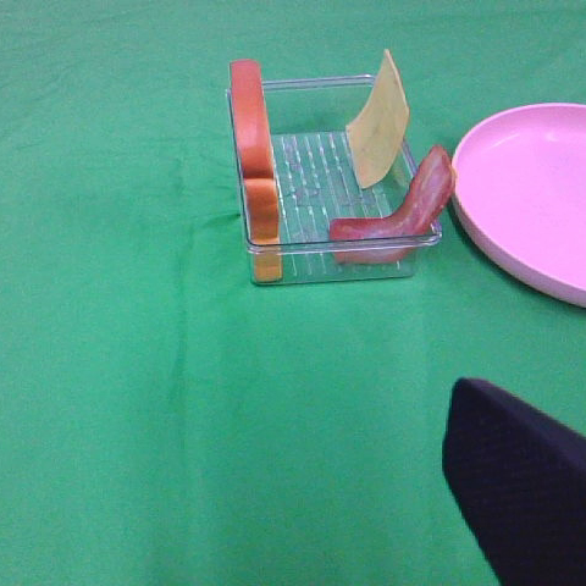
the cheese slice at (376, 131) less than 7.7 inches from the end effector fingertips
nope
